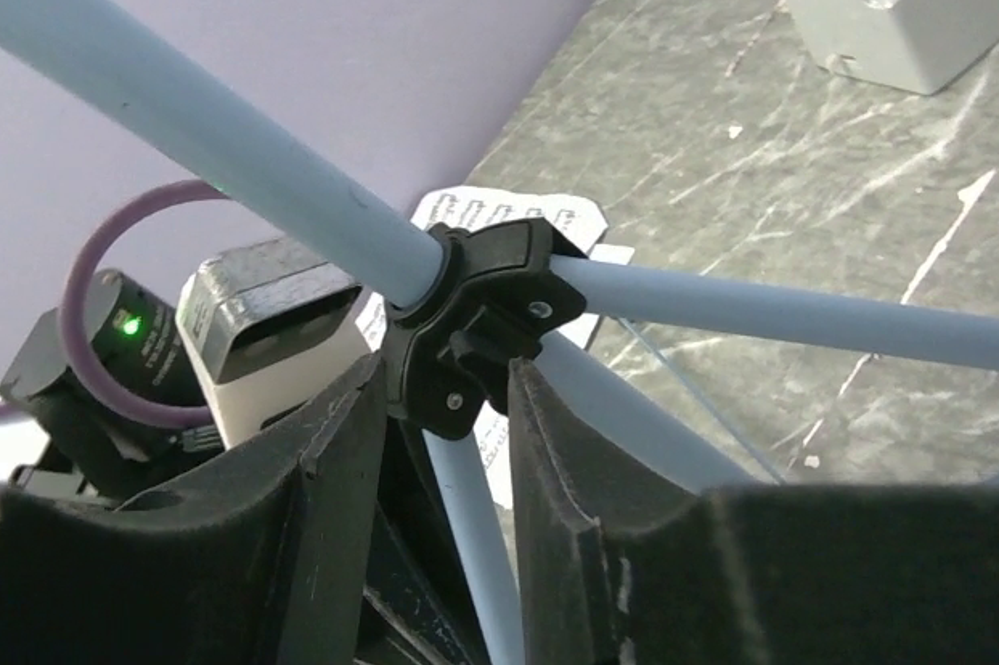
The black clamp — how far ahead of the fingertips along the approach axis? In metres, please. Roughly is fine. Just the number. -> 0.02
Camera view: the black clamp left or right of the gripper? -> right
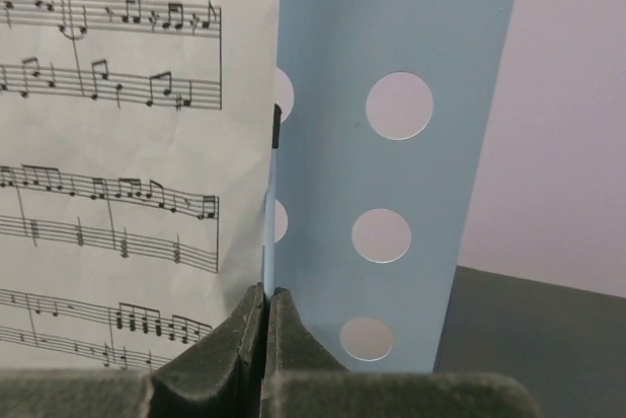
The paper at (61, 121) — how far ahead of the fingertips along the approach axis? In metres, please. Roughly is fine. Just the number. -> 0.05
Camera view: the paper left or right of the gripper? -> left
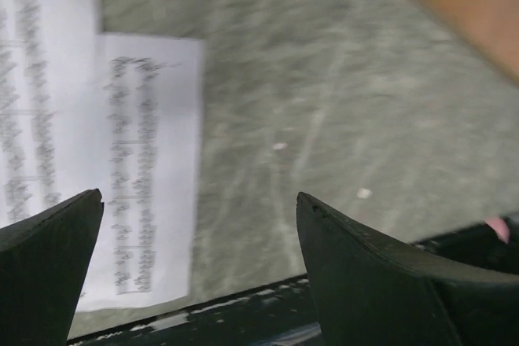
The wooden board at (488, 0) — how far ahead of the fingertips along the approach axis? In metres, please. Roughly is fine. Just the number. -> 0.20
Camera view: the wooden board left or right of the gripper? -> right
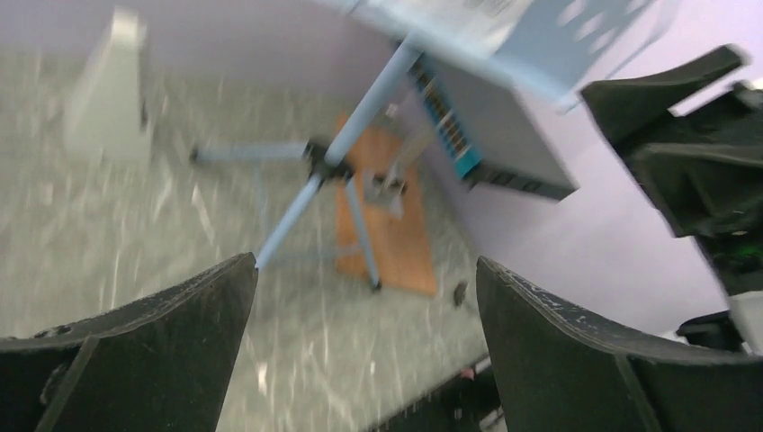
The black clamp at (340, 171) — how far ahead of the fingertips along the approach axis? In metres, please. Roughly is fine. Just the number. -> 0.24
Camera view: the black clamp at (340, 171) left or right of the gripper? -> left
